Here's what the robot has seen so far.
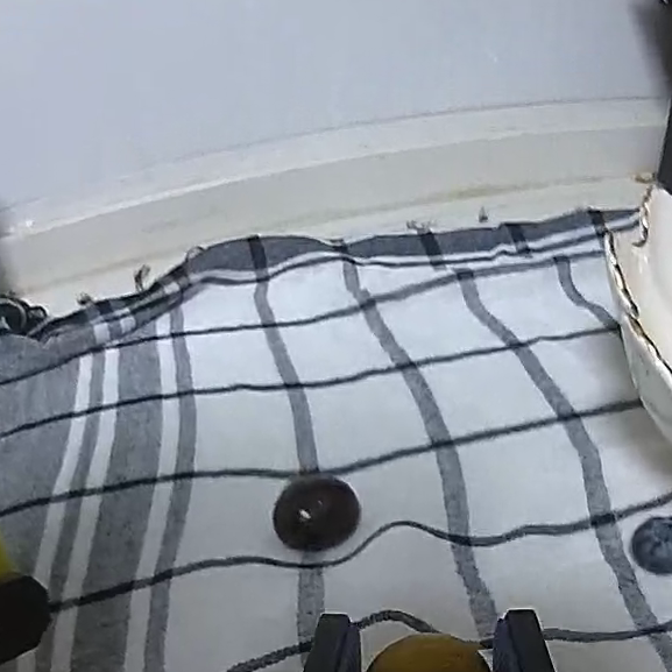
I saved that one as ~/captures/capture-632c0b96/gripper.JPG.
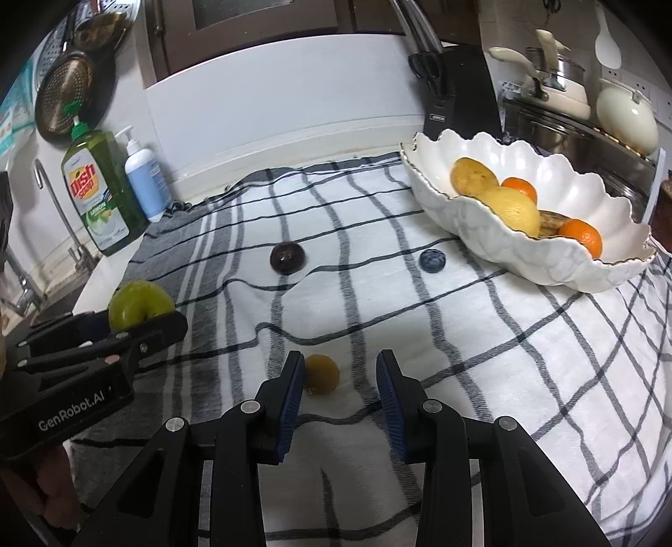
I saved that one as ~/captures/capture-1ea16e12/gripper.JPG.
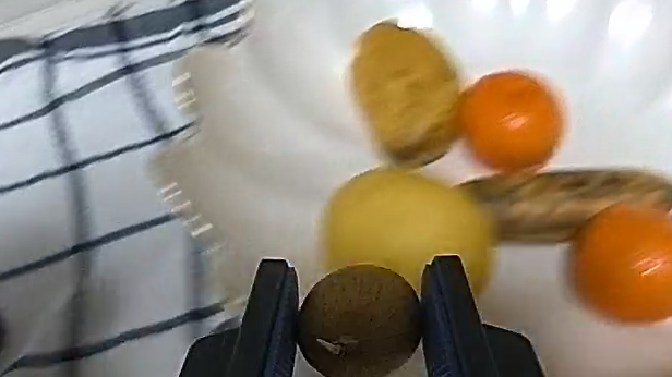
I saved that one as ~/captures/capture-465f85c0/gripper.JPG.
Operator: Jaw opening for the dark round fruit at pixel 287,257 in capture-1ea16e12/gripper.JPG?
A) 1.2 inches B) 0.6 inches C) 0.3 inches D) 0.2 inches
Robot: A
